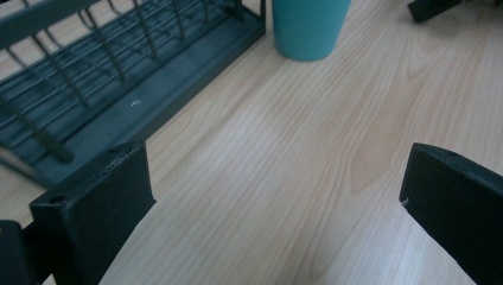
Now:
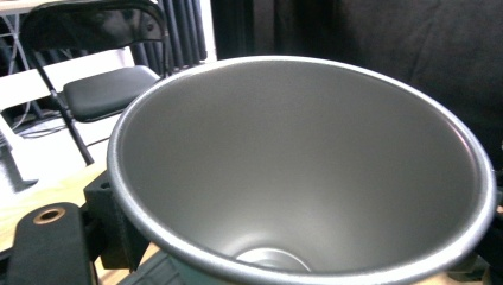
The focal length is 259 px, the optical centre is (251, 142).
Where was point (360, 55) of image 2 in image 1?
out of view
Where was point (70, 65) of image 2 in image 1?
out of view
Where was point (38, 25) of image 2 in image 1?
out of view
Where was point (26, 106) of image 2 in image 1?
out of view
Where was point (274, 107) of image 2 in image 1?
out of view
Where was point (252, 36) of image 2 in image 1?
out of view
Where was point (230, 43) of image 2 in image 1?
out of view
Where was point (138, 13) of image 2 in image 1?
out of view
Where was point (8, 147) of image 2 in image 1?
out of view
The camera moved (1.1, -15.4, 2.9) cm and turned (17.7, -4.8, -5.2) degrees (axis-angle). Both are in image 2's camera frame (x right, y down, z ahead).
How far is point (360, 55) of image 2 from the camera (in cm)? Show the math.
Same point in image 1: out of view, so can't triangulate
Estimated depth ≈ 115.0 cm
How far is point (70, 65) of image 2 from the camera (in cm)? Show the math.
Same point in image 1: out of view, so can't triangulate
Estimated depth ≈ 144.9 cm
